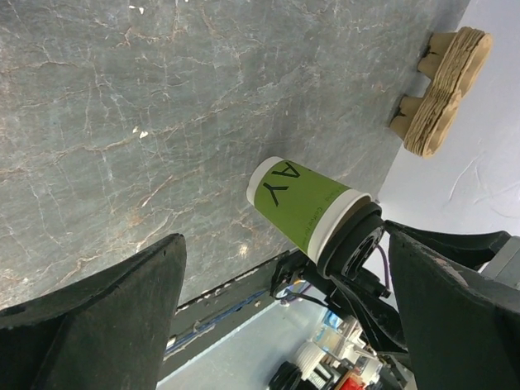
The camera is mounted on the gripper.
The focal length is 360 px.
How far are you from the green cup? Measure from the fingertips.
(a) 18.8 cm (b) 37.9 cm (c) 4.6 cm (d) 9.3 cm
(a)
